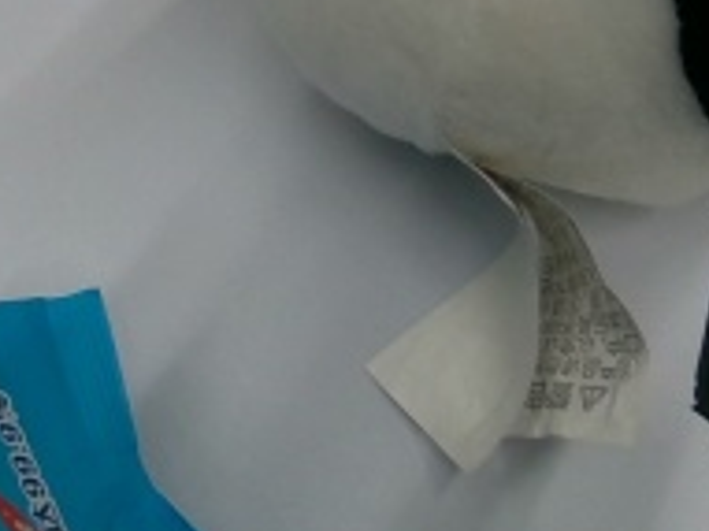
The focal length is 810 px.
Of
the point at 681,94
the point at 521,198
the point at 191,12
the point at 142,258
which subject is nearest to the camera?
the point at 681,94

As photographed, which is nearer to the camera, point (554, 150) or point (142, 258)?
point (554, 150)

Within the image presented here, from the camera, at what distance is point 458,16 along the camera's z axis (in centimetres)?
14.7

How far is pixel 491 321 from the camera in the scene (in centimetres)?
18.9

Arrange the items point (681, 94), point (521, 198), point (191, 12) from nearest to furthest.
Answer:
point (681, 94) < point (521, 198) < point (191, 12)

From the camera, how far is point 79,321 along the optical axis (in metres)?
0.154

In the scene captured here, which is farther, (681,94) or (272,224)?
(272,224)

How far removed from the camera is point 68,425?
0.141 meters

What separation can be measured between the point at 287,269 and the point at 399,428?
46mm

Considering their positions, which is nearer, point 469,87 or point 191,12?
point 469,87

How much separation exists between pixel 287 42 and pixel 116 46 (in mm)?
72

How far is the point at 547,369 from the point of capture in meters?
0.173

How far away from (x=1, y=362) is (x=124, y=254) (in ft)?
0.207

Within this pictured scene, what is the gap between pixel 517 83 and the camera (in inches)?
5.94

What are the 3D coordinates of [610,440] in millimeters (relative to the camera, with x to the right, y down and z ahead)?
(52, 35, 174)

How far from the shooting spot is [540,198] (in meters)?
0.171

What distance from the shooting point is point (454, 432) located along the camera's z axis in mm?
178

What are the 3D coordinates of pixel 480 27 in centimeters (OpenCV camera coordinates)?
(2.3, -4.3, 14.7)

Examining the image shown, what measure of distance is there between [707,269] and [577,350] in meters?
0.048

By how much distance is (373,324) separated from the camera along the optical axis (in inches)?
7.43

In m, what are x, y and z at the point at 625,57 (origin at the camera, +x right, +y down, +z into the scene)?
(0.046, -0.036, 0.141)

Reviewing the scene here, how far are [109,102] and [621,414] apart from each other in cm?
15.0

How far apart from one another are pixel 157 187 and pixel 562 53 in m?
0.108
